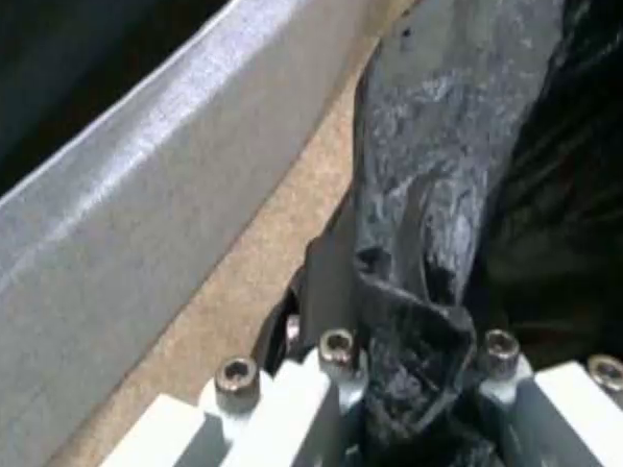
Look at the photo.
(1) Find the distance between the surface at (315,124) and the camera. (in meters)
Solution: approximately 0.63 m
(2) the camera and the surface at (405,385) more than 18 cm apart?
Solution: no
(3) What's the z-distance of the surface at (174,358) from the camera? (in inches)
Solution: approximately 20 in
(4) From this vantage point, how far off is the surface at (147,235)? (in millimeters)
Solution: approximately 430 mm
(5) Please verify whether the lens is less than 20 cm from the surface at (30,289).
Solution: no
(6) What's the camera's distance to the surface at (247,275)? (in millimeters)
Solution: approximately 542 mm
